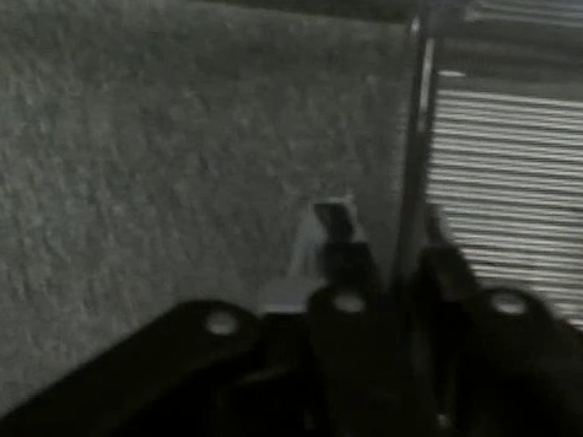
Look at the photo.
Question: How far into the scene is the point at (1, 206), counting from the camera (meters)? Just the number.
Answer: 0.195

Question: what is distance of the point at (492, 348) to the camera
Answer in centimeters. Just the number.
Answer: 12.2

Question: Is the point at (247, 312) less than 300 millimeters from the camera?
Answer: yep

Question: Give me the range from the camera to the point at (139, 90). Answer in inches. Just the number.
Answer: 7.7

